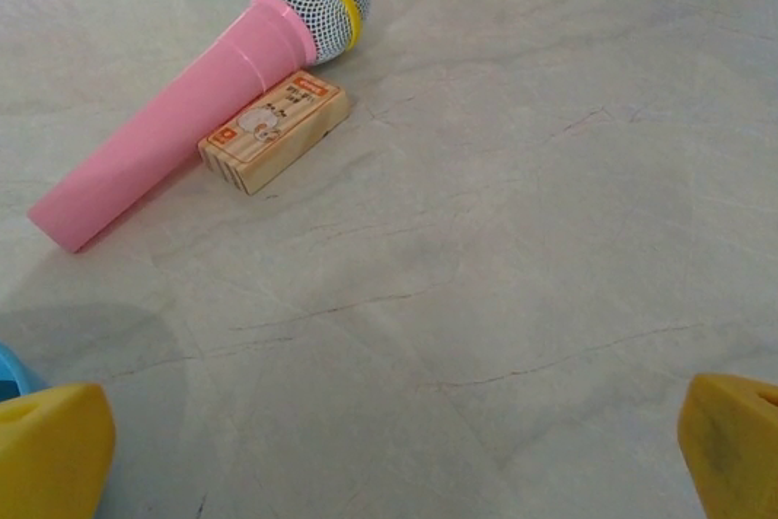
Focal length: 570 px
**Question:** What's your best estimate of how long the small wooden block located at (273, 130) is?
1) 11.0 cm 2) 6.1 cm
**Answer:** 2

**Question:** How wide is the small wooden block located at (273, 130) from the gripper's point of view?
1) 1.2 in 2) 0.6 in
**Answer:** 1

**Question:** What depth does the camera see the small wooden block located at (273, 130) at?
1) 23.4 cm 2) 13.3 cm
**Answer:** 1

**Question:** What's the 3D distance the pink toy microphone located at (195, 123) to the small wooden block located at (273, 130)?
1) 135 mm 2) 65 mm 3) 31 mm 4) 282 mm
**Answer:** 3

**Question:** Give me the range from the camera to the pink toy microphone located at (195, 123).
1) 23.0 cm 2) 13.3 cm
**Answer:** 1

